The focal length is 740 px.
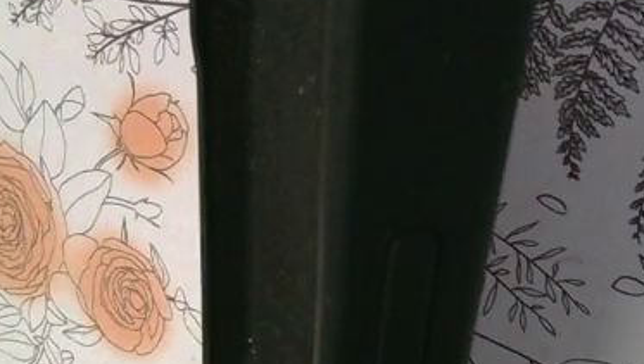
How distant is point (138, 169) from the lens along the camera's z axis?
161mm

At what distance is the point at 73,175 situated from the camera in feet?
0.57

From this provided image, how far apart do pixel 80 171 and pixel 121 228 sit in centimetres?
1.7

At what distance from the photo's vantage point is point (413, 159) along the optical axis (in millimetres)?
47

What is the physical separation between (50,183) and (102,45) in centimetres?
3.8

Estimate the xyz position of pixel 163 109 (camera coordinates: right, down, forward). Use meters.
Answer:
(-0.032, -0.015, 0.154)

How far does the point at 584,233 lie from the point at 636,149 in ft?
0.05

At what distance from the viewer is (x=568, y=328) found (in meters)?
0.12

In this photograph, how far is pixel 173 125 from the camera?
0.501 ft

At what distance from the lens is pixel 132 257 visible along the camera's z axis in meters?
0.17

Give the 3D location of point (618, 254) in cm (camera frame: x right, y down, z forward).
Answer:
(4.5, 1.1, 10.9)

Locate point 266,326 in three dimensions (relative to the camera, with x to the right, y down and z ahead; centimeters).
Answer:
(-1.0, 2.7, 13.9)

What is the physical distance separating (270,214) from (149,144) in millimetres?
40

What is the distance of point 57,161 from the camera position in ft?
0.57

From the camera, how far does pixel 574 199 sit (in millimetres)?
111

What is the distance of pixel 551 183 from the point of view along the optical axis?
0.11 m
